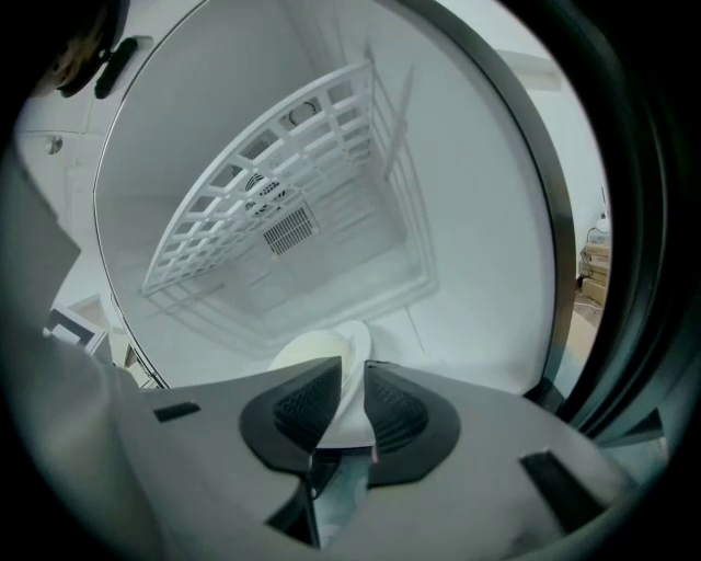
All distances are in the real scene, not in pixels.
distance from pixel x=352, y=139 to pixel x=284, y=308 is roughly twenty-eight centimetres
Pixel x=352, y=139 is at a depth of thirteen centimetres.
Pixel x=428, y=248 is at a depth of nineteen centimetres.
As the crow flies, pixel x=250, y=136 to pixel x=432, y=212 is fourteen centimetres.
In this image, the depth of pixel x=432, y=212 is roughly thirteen centimetres.
The distance separating pixel x=276, y=250 and pixel x=436, y=286 is roughly twenty-six centimetres.
Measured from the camera, pixel x=250, y=136 is seven centimetres away.
